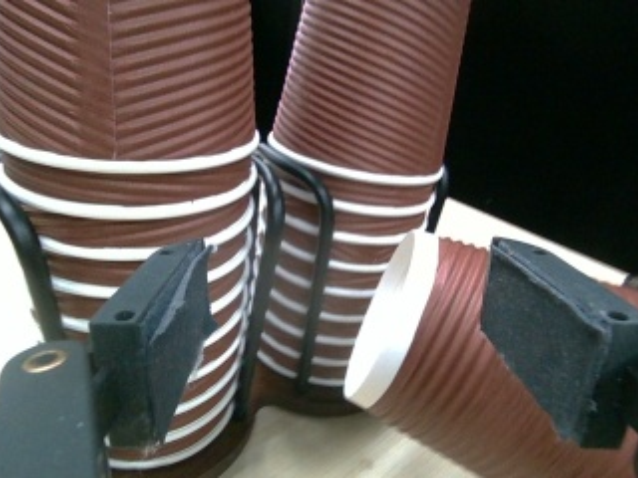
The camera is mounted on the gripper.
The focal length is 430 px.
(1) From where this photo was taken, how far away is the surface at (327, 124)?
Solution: 0.183 metres
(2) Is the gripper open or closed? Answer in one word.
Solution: Open
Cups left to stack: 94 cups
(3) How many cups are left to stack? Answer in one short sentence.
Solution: There are 94 cups left to stack.
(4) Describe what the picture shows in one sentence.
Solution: Two stacks of brown paper cups stand upside down in a dark wire holder, with another brown cup lying on its side to the right and gripper fingers in the foreground.
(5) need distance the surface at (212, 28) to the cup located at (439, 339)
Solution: 0.107 metres
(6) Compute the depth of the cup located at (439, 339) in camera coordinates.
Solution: 0.118 metres
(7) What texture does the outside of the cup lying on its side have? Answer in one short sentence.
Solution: Its outside is covered in raised ridges.
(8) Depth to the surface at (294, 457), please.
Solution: 0.208 metres
